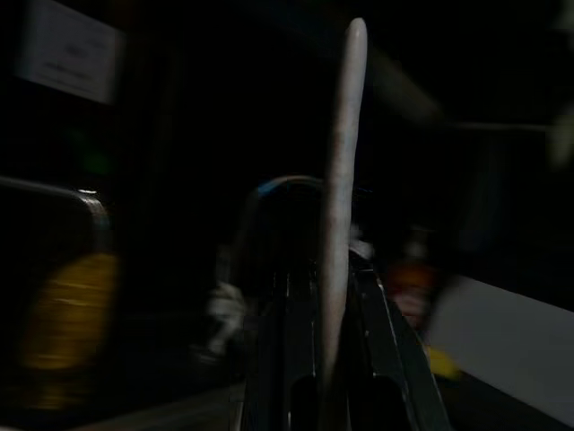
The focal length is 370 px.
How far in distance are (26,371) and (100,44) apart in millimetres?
335

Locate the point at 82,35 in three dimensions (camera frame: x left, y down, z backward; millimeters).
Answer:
(210, -180, -362)

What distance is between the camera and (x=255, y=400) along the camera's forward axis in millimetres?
62

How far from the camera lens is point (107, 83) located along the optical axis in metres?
0.388

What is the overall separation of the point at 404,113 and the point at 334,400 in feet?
2.672

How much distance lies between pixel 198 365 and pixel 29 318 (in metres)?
0.217

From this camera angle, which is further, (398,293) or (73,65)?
(398,293)

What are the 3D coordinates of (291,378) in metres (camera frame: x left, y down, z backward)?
(0.000, 0.028, -0.061)

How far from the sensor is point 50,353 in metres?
0.357

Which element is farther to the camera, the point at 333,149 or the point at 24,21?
the point at 24,21

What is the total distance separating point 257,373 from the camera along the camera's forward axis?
2.59 inches

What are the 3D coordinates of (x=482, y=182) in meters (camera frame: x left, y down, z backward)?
(-0.460, -0.074, -0.859)

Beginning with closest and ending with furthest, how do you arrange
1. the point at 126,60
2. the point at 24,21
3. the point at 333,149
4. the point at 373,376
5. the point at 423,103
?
the point at 373,376
the point at 333,149
the point at 24,21
the point at 126,60
the point at 423,103

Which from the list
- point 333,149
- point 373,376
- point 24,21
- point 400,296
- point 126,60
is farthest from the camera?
point 400,296

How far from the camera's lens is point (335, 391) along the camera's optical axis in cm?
7.3

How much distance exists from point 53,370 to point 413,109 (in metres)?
0.792

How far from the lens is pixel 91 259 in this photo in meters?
0.358

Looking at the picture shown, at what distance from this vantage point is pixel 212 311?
489 millimetres

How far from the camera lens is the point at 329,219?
81 millimetres

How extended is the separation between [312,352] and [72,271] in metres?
0.363

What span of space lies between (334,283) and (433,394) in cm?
2.7

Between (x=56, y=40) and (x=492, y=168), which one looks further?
(x=492, y=168)

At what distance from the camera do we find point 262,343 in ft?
0.231
